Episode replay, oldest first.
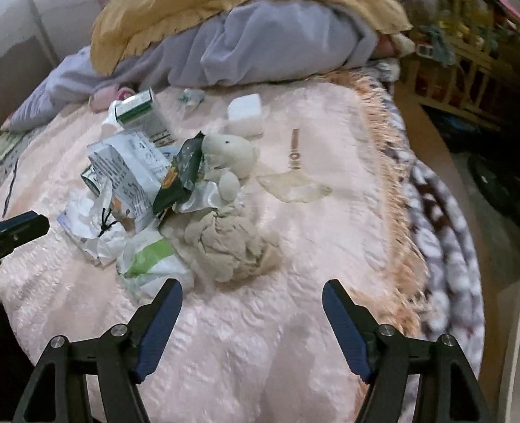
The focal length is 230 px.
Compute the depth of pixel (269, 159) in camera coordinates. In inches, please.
9.6 inches.
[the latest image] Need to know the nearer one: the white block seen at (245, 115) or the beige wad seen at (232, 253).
The beige wad.
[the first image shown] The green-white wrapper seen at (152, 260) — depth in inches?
6.7 inches.
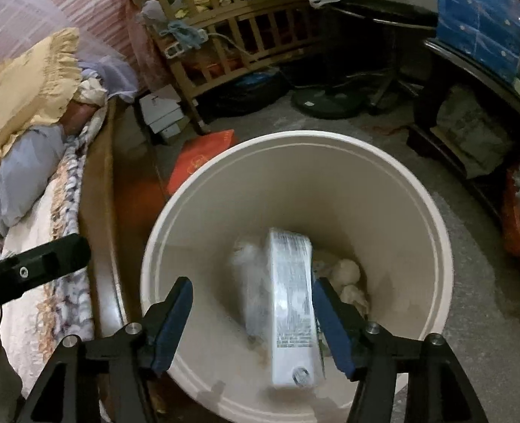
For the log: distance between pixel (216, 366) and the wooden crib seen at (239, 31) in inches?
42.0 inches.
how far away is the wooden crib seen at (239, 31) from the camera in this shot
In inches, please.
29.8 inches.
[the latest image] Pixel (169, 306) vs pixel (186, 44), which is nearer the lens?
Pixel (169, 306).
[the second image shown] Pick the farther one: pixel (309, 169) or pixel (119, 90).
Pixel (119, 90).
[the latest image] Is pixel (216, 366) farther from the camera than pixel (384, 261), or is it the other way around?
Pixel (384, 261).
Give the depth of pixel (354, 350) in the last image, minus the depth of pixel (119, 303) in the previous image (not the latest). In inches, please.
-4.2 inches.
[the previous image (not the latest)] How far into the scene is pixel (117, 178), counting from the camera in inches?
8.3 inches.
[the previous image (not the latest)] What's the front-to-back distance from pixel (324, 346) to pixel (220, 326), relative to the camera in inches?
0.9 inches.
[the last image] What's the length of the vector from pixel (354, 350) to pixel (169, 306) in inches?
2.9 inches.
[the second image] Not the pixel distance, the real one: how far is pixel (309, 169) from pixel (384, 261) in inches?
5.9 inches.
